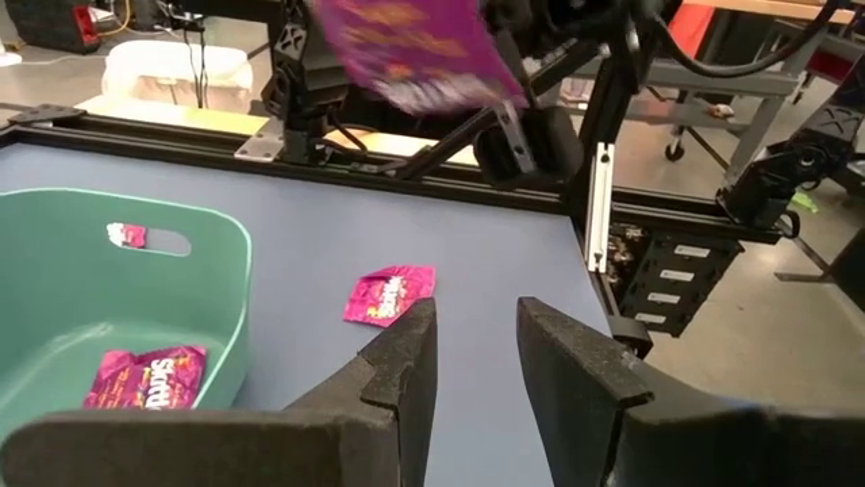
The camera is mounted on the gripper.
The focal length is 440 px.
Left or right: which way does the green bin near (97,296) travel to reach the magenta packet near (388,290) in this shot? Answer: right
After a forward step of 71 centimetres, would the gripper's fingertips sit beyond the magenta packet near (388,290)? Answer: Yep
